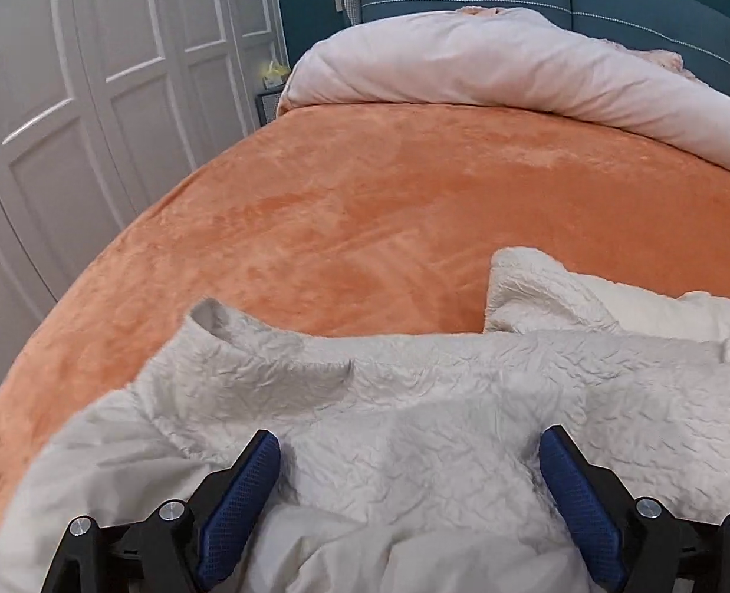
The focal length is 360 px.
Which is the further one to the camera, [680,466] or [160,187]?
[160,187]

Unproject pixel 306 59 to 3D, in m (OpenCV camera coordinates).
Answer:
(-0.169, -0.623, 0.807)

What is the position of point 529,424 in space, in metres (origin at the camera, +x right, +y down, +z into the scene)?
(0.058, 0.045, 0.114)

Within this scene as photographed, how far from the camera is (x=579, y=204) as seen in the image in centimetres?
33.8

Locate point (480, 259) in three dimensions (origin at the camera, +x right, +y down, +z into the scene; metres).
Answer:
(0.091, -0.031, 0.281)

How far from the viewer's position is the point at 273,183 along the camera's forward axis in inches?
18.06

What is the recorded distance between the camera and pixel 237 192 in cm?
45.5

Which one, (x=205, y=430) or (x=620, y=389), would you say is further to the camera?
(x=205, y=430)

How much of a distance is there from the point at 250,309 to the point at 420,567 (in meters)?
0.229

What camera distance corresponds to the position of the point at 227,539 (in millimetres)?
68

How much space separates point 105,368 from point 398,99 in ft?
2.567

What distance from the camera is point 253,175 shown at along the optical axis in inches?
19.62

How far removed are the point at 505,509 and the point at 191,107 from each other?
1.588m

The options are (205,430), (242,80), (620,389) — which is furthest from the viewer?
(242,80)

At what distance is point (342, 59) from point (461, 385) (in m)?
0.875

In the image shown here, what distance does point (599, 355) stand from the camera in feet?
0.405

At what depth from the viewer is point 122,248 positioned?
1.317 ft

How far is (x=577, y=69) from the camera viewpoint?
549 millimetres

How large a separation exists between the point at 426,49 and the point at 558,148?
0.410 m

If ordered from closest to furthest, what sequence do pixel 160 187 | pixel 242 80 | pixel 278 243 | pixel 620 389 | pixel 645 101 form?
pixel 620 389 < pixel 278 243 < pixel 645 101 < pixel 160 187 < pixel 242 80

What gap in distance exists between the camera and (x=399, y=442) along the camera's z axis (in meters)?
0.111

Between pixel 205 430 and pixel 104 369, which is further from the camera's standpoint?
pixel 104 369

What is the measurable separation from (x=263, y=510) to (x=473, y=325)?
17.7cm
